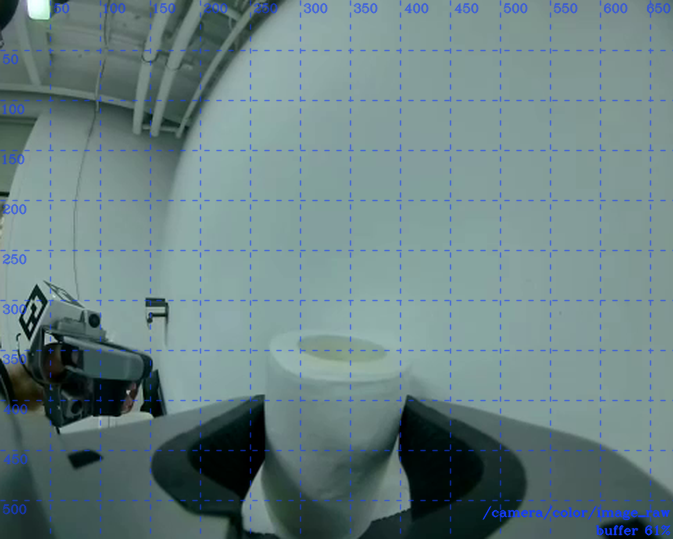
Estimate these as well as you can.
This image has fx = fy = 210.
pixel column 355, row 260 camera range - 16 centimeters.
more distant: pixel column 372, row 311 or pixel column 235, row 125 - Pixel column 235, row 125.
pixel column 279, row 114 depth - 29 centimeters.
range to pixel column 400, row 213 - 14 centimeters.
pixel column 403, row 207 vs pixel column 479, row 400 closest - Pixel column 479, row 400.
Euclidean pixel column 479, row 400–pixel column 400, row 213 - 12 centimeters.
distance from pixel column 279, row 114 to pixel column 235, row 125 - 25 centimeters.
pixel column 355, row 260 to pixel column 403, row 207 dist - 5 centimeters.
